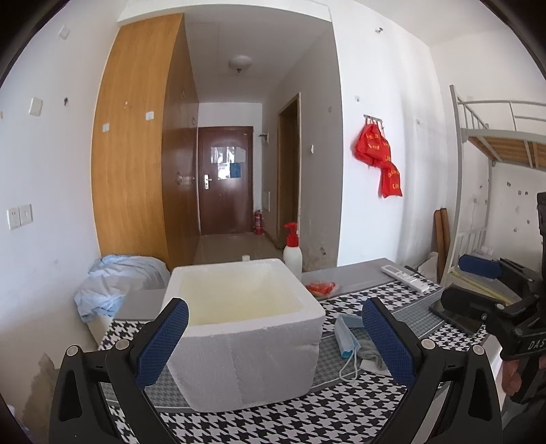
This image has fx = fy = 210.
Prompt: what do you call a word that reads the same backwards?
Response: A palindrome

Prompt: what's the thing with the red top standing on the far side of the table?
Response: It's a white bottle with a red pump top.

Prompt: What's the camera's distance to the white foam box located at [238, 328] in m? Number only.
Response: 0.18

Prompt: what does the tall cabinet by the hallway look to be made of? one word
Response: Wood

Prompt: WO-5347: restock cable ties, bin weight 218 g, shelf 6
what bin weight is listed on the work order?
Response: 218 g

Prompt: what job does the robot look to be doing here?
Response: Probably tidying or sorting tabletop items

